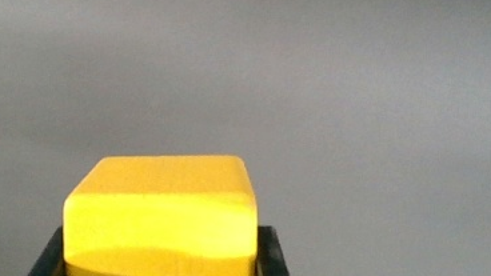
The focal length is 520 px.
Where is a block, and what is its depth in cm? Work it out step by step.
Pixel: (160, 228)
Edge pixels: (67, 267), (254, 267)
Size in pixels = 254 − 67 = 187 px
Actual size ≈ 4.7 cm
Distance = focal length × actual size / size in pixels = 520 × 4.7 / 187 = 13.1 cm
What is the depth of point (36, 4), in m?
0.459
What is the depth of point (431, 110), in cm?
43.4
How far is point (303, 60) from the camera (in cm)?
43.9
